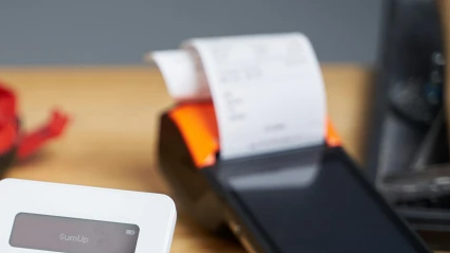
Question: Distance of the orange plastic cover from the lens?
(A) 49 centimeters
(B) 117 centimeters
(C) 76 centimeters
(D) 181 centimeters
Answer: (C)

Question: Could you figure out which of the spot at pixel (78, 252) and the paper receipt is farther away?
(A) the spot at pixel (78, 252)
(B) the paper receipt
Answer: (B)

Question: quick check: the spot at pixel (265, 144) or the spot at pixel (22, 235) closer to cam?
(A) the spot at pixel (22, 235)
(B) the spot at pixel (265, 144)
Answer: (A)

